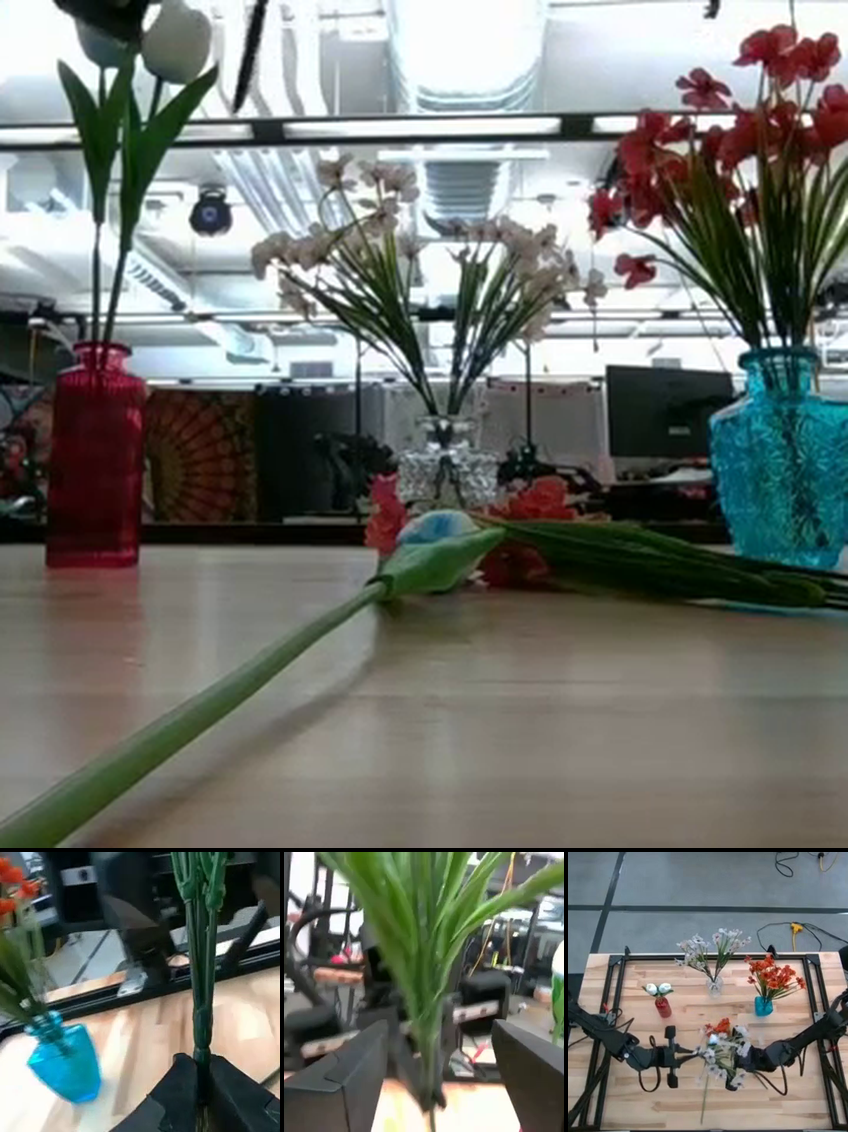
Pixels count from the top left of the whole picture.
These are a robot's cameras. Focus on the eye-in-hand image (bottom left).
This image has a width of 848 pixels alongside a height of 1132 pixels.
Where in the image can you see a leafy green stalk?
(201,978)

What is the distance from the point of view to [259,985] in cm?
54.8

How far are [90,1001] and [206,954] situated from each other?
0.627 metres

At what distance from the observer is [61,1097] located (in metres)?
0.461

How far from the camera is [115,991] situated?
70.7cm

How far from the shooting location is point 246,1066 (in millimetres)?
400

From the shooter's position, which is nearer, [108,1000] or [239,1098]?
[239,1098]

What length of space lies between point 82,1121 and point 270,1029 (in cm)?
28.4

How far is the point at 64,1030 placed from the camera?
44.4 cm

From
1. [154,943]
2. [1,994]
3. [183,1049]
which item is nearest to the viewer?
[1,994]

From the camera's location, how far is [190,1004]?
1.899 ft

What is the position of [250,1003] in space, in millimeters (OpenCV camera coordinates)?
(177, 19, 514)

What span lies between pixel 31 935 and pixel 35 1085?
25.4 cm

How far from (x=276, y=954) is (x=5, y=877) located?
44.3 centimetres

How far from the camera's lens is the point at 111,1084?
18.58 inches

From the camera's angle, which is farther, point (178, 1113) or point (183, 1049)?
point (183, 1049)

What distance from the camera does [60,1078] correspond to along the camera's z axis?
17.25 inches

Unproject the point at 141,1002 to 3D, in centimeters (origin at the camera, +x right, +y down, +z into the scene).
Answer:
(0.4, 2.2, 65.4)
